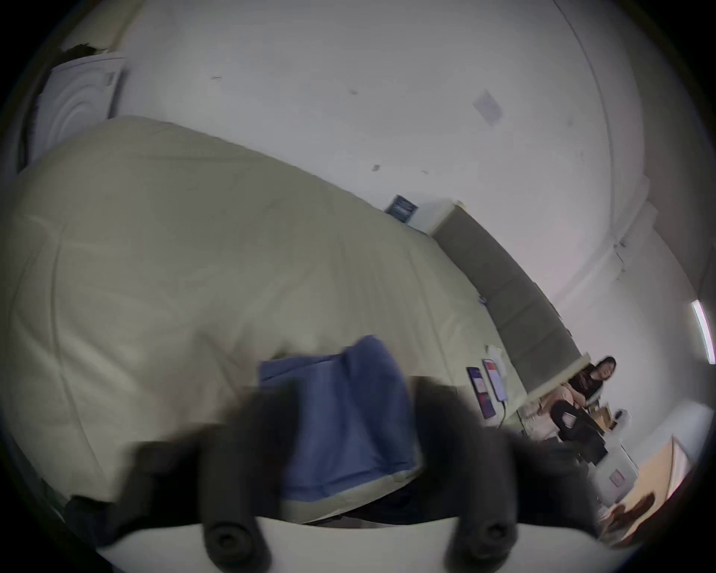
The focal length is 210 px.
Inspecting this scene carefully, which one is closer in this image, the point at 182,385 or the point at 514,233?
the point at 182,385

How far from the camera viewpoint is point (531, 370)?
25.71 inches

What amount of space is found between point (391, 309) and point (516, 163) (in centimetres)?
162.1

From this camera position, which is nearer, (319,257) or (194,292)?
(194,292)

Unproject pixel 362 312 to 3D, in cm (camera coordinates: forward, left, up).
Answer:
(44.9, -0.9, -5.3)

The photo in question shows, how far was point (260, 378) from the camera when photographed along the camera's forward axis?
9.14 inches

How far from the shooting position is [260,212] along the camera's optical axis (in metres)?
0.475

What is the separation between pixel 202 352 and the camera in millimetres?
208

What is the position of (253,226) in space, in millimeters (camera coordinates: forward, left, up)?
(422, 232, 136)

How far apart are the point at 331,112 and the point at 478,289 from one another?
45.92 inches

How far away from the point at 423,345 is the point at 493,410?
33.7cm

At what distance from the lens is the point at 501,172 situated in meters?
1.187

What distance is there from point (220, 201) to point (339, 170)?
0.798 m

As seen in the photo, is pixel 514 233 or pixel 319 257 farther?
pixel 514 233

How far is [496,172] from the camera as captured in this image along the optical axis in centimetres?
118.4

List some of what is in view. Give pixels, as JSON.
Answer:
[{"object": "person", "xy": [593, 383]}, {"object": "shirt", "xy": [349, 419]}]

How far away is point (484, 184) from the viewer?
125.1 cm

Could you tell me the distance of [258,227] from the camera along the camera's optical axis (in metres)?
0.432
